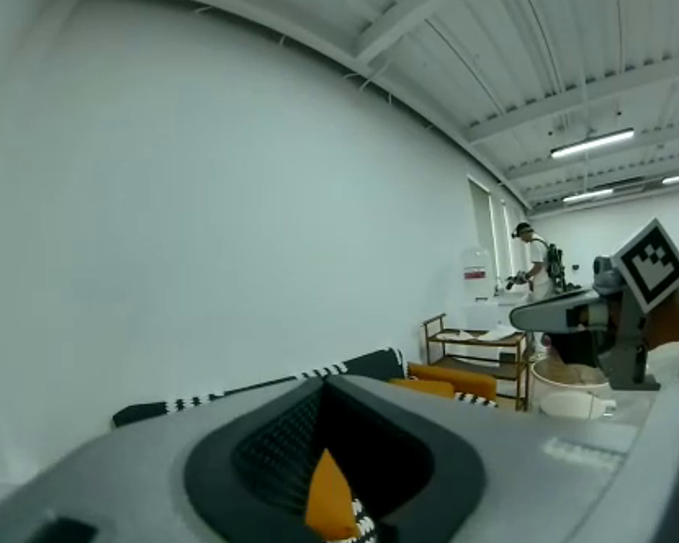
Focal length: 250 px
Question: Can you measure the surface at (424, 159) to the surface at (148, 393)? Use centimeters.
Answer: 266.2 centimeters

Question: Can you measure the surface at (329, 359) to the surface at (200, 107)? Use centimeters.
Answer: 147.3 centimeters

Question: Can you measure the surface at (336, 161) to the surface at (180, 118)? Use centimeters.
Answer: 92.8 centimeters

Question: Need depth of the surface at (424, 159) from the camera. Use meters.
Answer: 2.217 meters

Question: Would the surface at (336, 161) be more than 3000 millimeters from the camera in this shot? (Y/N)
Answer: N

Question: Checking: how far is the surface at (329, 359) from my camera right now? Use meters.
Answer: 1.316 meters

